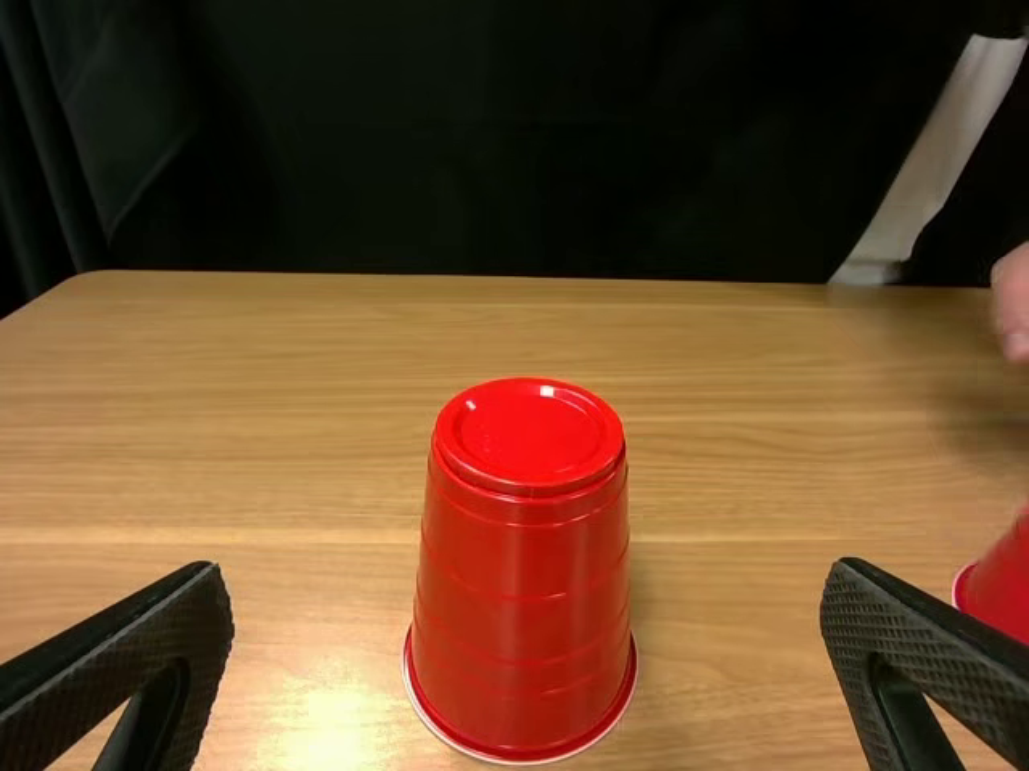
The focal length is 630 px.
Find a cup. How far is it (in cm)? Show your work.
Pixel: (520, 649)
Edge pixels: (418, 571), (627, 571)
Size in the image = 627 - 418 = 209 px
True size ~ 7.2 cm
Depth = focal length * true size / size in the image = 630 * 7.2 / 209 = 21.7 cm
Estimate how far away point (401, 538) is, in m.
0.313
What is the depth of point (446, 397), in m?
0.426
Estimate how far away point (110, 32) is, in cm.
53.8
